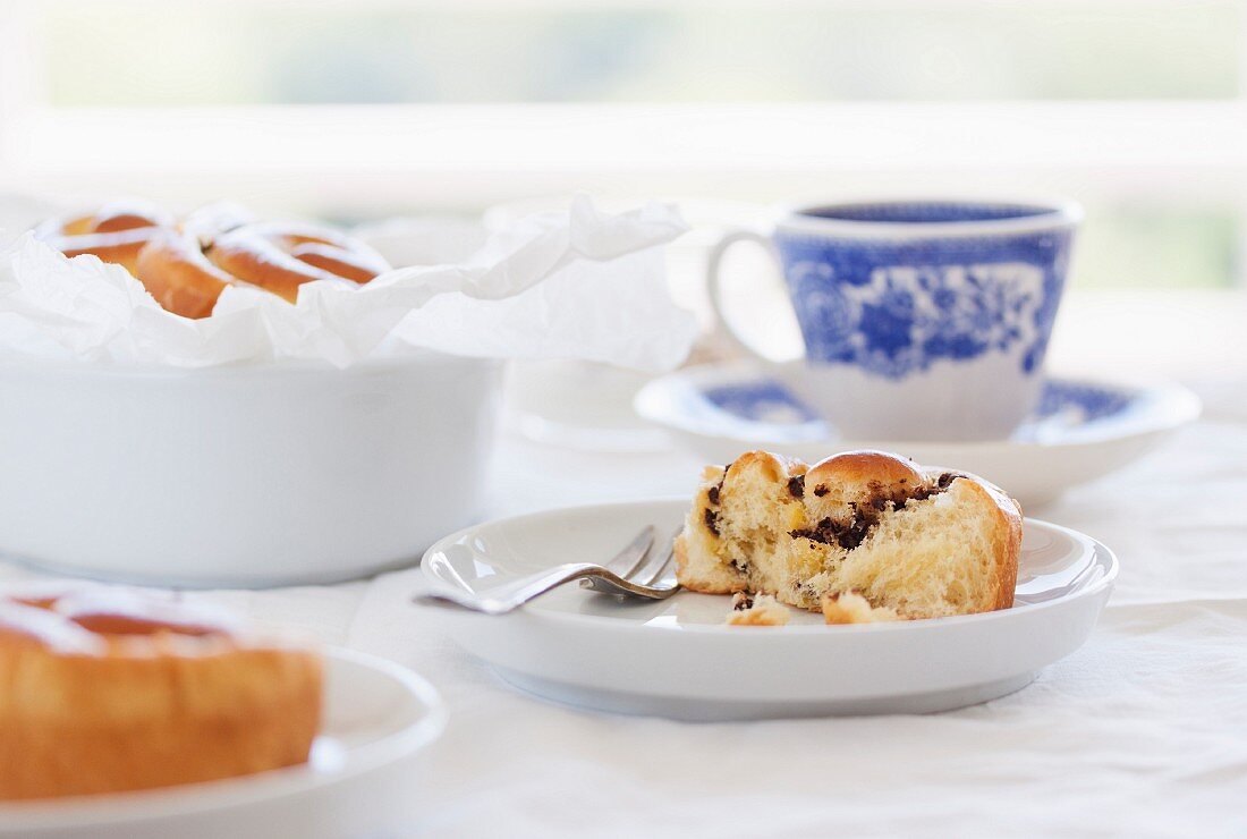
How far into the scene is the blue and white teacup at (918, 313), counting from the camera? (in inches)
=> Roughly 27.7 inches.
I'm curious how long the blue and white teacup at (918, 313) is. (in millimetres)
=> Roughly 104 millimetres.
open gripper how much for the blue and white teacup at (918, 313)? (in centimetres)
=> Roughly 7.3 centimetres.
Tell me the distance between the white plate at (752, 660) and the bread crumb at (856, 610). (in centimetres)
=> Roughly 3.9 centimetres.
